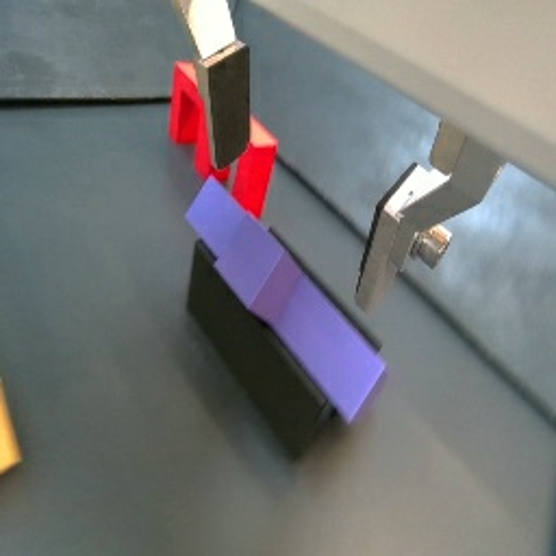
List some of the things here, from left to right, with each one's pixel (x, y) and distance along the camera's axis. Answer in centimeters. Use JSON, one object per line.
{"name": "red block", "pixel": [187, 105], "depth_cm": 40.7}
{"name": "purple block", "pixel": [213, 216], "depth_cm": 23.8}
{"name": "red block", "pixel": [250, 183], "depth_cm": 33.6}
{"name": "purple block", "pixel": [257, 268], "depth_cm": 18.1}
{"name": "purple block", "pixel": [337, 357], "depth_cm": 19.0}

